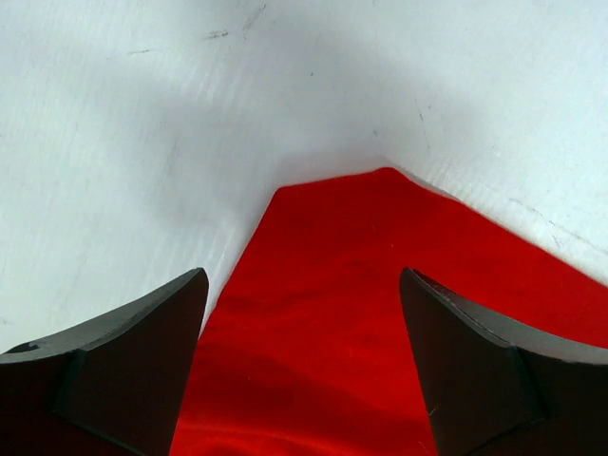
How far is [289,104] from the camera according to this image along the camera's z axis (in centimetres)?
15.7

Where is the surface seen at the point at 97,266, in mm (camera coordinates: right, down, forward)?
(-104, 16, 184)

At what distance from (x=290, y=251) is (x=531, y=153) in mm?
113

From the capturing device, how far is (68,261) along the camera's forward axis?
7.27 inches

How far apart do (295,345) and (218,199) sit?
0.083m

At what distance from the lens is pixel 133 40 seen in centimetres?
15.2

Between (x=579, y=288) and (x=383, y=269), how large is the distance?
3.64 inches

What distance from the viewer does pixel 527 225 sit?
0.167 metres

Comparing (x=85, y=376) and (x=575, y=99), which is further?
(x=575, y=99)

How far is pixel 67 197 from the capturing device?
6.86 inches

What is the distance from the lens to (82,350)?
7.1 cm

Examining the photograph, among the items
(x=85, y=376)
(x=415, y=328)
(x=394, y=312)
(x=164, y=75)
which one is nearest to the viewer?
(x=85, y=376)

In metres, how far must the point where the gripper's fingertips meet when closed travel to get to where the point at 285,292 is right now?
0.035

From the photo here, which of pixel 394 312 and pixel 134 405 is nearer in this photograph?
pixel 134 405

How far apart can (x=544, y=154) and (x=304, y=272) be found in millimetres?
117

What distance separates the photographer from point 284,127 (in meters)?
0.160

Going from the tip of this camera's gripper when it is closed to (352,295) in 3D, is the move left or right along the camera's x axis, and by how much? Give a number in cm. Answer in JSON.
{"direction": "right", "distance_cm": 2.4}

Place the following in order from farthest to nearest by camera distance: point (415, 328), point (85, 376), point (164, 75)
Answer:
point (164, 75)
point (415, 328)
point (85, 376)

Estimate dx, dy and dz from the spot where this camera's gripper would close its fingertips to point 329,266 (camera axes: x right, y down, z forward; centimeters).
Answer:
(1.2, -0.2, 2.6)

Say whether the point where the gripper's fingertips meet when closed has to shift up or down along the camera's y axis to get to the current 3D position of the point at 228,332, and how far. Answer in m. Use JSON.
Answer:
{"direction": "down", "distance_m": 0.033}

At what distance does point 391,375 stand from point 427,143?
0.116 m

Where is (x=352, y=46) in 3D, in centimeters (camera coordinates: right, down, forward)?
(1.9, -7.5, 14.9)

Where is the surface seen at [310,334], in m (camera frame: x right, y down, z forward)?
(0.002, 0.051, 0.187)

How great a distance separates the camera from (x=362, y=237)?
0.559 feet

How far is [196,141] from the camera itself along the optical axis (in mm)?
163

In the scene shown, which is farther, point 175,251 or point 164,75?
point 175,251

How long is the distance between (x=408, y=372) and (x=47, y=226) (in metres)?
0.193
